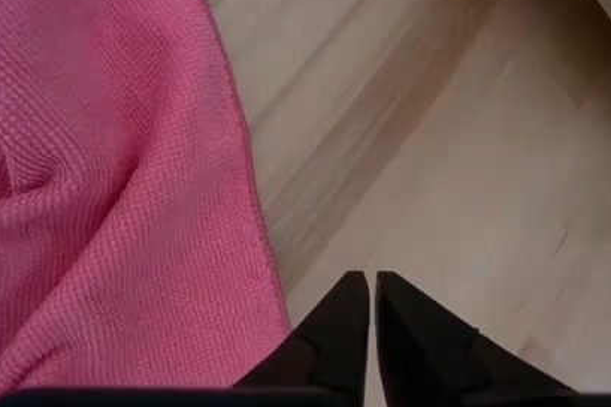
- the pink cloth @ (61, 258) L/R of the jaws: Left
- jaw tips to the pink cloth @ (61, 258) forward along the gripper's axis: 4 cm
